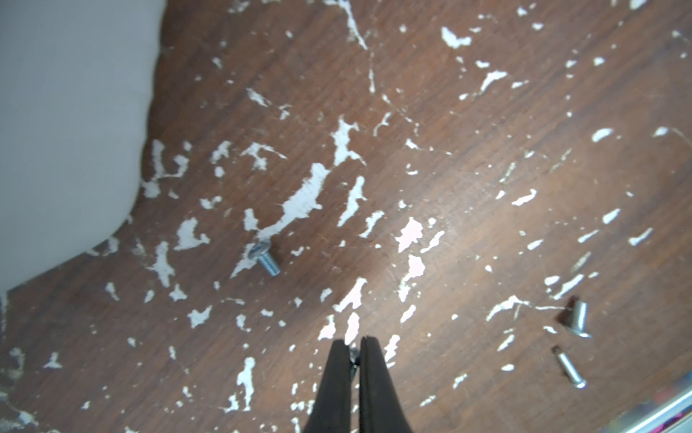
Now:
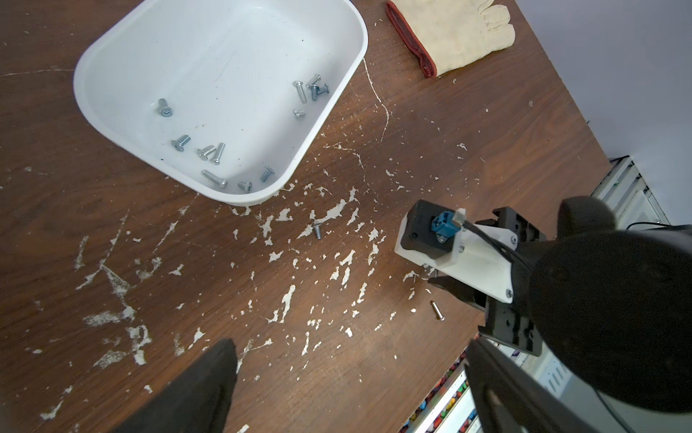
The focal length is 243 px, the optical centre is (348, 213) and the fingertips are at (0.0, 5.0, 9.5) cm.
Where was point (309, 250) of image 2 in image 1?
[262, 295]
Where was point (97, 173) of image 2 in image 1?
out of view
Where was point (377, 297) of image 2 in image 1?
[425, 355]
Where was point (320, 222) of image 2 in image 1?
[272, 235]
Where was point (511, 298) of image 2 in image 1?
out of view
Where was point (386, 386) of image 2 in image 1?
out of view
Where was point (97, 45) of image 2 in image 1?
out of view
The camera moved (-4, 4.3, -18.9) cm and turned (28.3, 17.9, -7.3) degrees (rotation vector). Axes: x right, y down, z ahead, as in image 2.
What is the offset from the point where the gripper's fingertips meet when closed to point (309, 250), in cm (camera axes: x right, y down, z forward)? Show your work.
In image 1: (262, 295)
Lens distortion: small
With the camera's turn undone = (262, 295) rotated by (-28.3, -17.9, 7.3) degrees = (64, 496)
Shift in y = 496 - 250 = 246 px
Pixels from centre = 496 - 213 = 283 px
Depth = (focal length * move down - pixels from centre * move ahead) / shift = (243 * 4.3 - 283 * (-18.9)) / 246 = (1044.9 - (-5348.7)) / 246 = 6393.6 / 246 = 26.0 cm
Right of the camera: about -4.3 cm
Down from the camera: about 3.7 cm
Offset = (right, down, depth) - fingertips = (-4.3, 3.7, 26.0) - (0.0, 5.0, 9.5) = (-4.3, -1.3, 16.5) cm
Between the fingers? no
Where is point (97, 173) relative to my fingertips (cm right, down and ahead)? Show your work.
In image 1: out of view, so can't triangulate
Depth: about 21.3 cm
Right of the camera: about -22.1 cm
Down from the camera: about -3.3 cm
Offset = (right, down, depth) - fingertips = (-22.1, -3.3, 21.3) - (0.0, 5.0, 9.5) = (-22.1, -8.3, 11.8) cm
Between the fingers? no
